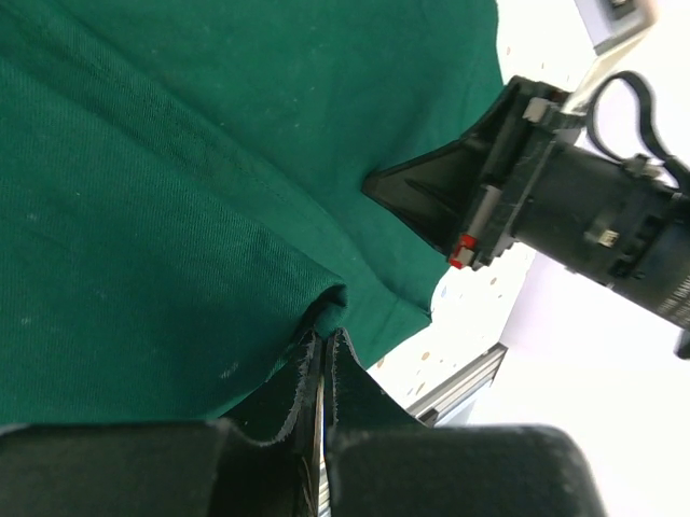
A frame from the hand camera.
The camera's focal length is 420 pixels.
Operator: Which of point (472,259) and point (603,391) is the camera farther from?
Robot: Point (603,391)
Operator: please estimate depth for point (116,17)
Measure in cm. Round it.
Robot: About 15 cm
Operator: I need to know which is nearer the camera, point (67,227) or point (342,195).
Robot: Point (67,227)
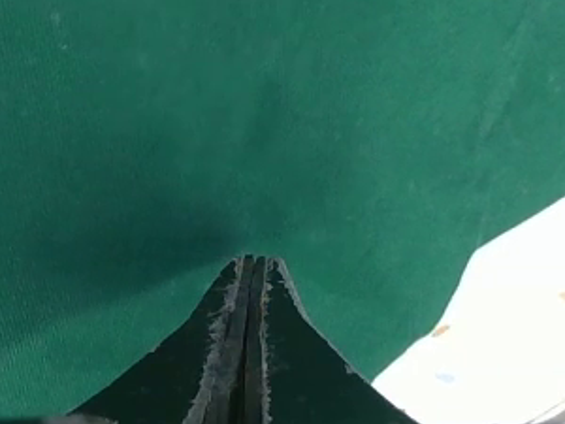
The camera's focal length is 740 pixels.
Operator: Which of point (213,387) and point (174,106) is the camera farther from?
Robot: Point (174,106)
Operator: please estimate depth for point (8,198)
Measure in cm. Round it.
Robot: About 15 cm
Operator: I need to know which is nearer the camera, point (172,70) or point (345,230).
Robot: Point (172,70)
